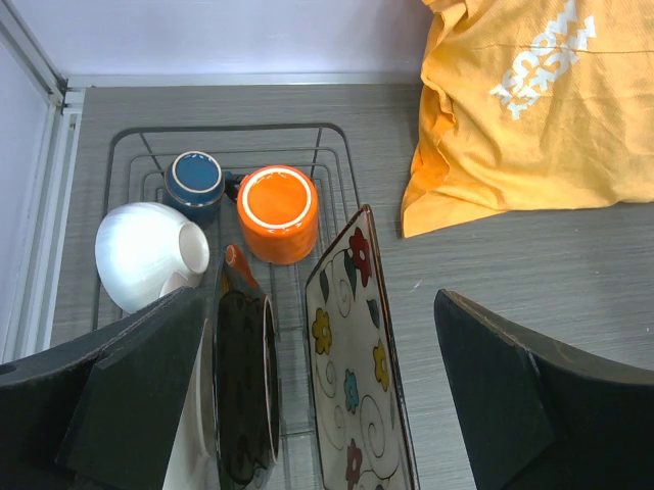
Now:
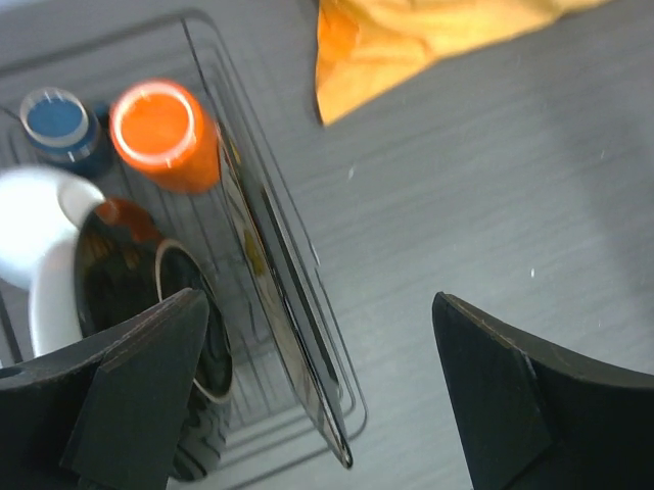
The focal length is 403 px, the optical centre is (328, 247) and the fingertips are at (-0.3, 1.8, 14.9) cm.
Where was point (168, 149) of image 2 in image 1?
[278, 220]
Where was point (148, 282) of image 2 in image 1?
[255, 327]
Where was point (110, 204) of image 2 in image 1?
[232, 250]
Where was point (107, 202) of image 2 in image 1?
[230, 247]
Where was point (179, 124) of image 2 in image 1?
[296, 203]
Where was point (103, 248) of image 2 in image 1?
[226, 285]
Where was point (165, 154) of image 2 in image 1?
[277, 224]
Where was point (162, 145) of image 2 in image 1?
[275, 216]
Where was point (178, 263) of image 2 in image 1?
[268, 319]
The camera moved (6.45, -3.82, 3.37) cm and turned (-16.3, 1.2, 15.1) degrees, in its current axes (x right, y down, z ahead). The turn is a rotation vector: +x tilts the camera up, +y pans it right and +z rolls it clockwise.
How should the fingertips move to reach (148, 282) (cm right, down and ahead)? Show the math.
In image 1: (255, 327)
Lens distortion: small
With the camera's turn undone = (255, 327) rotated by (16.3, -1.2, -15.1) degrees = (256, 230)
Parallax in x = 256 - 148 = 108 px
Pixels from centre = 256 - 328 = -72 px
Depth = (focal length * move right - pixels from centre * move ahead) / parallax = (403 * 6.45 - (-72) * 3.37) / 108 = (2599.35 - (-242.64)) / 108 = 2841.99 / 108 = 26.3 cm
Right of the camera = (x - centre x) * depth / focal length = (148 - 328) * 26.3 / 403 = -11.7 cm
Down from the camera = (y - centre y) * depth / focal length = (282 - 247) * 26.3 / 403 = 2.3 cm
Offset = (right, down, depth) - fingertips = (-11.7, 2.3, 26.3) - (-0.3, 1.8, 14.9) = (-11.4, 0.5, 11.4) cm
Is that point where the fingertips would close? no
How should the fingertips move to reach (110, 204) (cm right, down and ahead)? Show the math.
In image 1: (232, 250)
Lens distortion: small
With the camera's turn undone = (232, 250) rotated by (16.3, -1.2, -15.1) degrees = (209, 161)
Parallax in x = 209 - 110 = 99 px
Pixels from centre = 209 - 328 = -119 px
Depth = (focal length * move right - pixels from centre * move ahead) / parallax = (403 * 6.45 - (-119) * 3.37) / 99 = (2599.35 - (-401.03)) / 99 = 3000.38 / 99 = 30.3 cm
Right of the camera = (x - centre x) * depth / focal length = (110 - 328) * 30.3 / 403 = -16.4 cm
Down from the camera = (y - centre y) * depth / focal length = (204 - 247) * 30.3 / 403 = -3.2 cm
Offset = (right, down, depth) - fingertips = (-16.4, -3.2, 30.3) - (-0.3, 1.8, 14.9) = (-16.1, -5.0, 15.4) cm
Is that point where the fingertips would close? no
